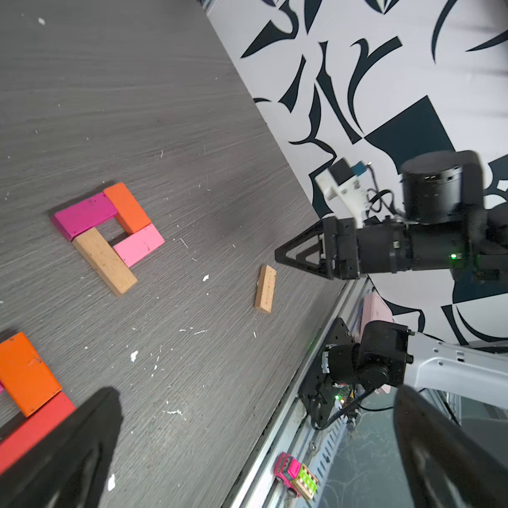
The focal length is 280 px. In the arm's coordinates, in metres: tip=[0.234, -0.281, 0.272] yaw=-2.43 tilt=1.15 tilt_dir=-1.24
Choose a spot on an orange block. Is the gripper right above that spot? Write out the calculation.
Orange block: pixel (17, 365)
Going straight down, the gripper lands at: (72, 419)
Gap right in the picture ≈ -0.055 m
Gap up in the picture ≈ 0.036 m
Picture right, in the arm's axes = (cos(yaw), sin(yaw)) = (cos(-2.43), sin(-2.43)) = (-0.757, -0.653)
Picture up, in the arm's axes = (-sin(yaw), cos(yaw)) = (0.653, -0.757)
Move = gap right × picture right + gap up × picture up = -0.055 × (-0.757, -0.653) + 0.036 × (0.653, -0.757) = (0.065, 0.009) m
Target = tip + move = (0.234, -0.281) + (0.065, 0.009) = (0.299, -0.272) m
Distance to move = √(0.065² + 0.009²) = 0.066 m
Lined up (within 0.02 m)? 0.066 ≥ 0.02, so no
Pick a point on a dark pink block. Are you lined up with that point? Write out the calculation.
Dark pink block: pixel (91, 212)
Going straight down, the gripper lands at: (72, 419)
Gap right in the picture ≈ -0.040 m, ignoring height (the point only appears right of the landing spot because of the viewpoint)
Gap up in the picture ≈ 0.191 m
Picture right, in the arm's axes = (cos(yaw), sin(yaw)) = (cos(-2.43), sin(-2.43)) = (-0.757, -0.653)
Picture up, in the arm's axes = (-sin(yaw), cos(yaw)) = (0.653, -0.757)
Move = gap right × picture right + gap up × picture up = -0.040 × (-0.757, -0.653) + 0.191 × (0.653, -0.757) = (0.155, -0.118) m
Target = tip + move = (0.234, -0.281) + (0.155, -0.118) = (0.389, -0.399) m
Distance to move = √(0.155² + (-0.118)²) = 0.195 m
Lined up (within 0.02 m)? 0.195 ≥ 0.02, so no
